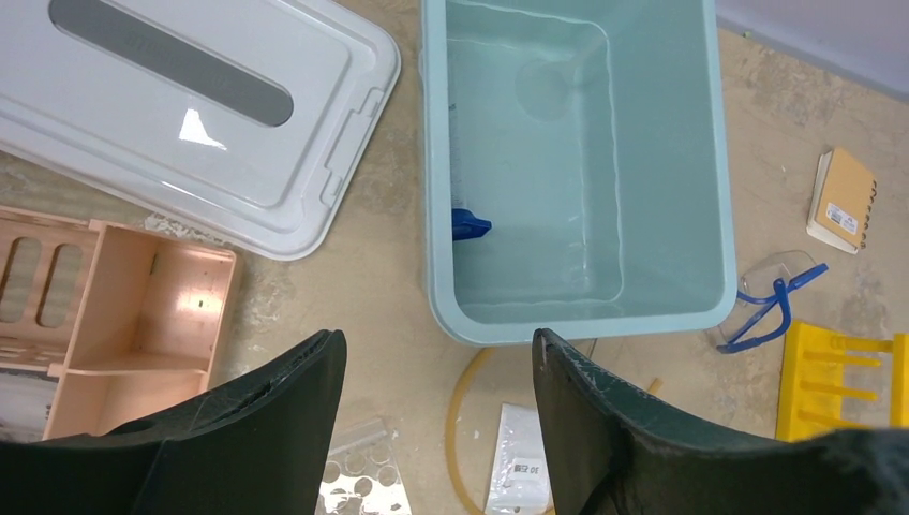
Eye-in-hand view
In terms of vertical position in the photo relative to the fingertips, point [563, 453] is further down.
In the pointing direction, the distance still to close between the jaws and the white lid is 235 mm.
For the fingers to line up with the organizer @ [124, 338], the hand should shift 221 mm to the left.
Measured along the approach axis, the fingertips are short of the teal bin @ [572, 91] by 345 mm.
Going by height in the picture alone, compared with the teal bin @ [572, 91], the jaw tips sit lower.
